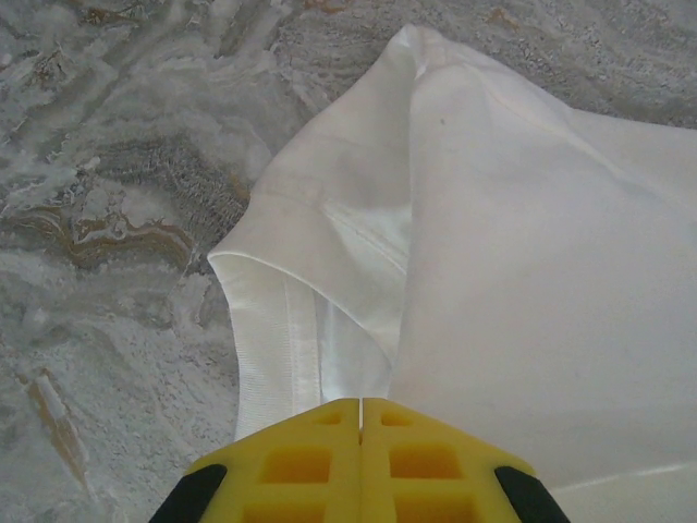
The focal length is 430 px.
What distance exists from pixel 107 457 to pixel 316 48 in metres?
0.193

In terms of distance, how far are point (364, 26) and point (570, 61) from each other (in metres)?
0.088

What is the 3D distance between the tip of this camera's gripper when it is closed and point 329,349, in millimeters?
75

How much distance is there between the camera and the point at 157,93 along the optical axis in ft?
0.605

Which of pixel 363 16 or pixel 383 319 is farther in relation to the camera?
pixel 363 16

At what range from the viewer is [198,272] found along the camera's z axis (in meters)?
0.178

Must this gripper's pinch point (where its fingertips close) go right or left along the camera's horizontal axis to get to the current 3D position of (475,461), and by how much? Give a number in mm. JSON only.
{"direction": "right", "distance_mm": 17}

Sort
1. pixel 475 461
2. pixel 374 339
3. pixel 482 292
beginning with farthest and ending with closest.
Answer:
pixel 374 339
pixel 482 292
pixel 475 461

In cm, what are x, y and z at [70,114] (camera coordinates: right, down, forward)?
(-12.5, -6.5, 18.6)

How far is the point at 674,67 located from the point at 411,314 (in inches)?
6.09

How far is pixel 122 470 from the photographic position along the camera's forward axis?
0.175m

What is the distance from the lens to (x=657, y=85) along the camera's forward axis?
17.4cm

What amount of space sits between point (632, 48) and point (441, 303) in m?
0.139

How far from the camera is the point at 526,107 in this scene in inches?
6.00

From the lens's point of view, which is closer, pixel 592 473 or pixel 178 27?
pixel 592 473

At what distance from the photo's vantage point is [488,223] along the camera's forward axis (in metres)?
0.143

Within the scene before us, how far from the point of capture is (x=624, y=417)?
0.151 m

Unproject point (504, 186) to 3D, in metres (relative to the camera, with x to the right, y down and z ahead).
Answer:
(0.052, -0.026, 0.146)

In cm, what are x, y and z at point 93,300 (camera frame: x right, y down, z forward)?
(-11.1, 1.6, 18.0)

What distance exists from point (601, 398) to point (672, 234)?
2.65 inches

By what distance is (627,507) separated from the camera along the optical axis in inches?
6.04

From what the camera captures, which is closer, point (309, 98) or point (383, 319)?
point (383, 319)

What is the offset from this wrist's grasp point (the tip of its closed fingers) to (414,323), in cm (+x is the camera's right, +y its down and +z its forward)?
(1.8, -1.6, 4.3)

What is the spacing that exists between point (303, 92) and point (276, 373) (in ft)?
0.385

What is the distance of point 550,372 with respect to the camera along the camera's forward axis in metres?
0.149

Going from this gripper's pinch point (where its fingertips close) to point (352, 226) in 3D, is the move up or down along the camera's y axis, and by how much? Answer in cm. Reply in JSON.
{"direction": "up", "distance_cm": 4.8}

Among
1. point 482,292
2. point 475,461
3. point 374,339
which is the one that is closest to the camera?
point 475,461
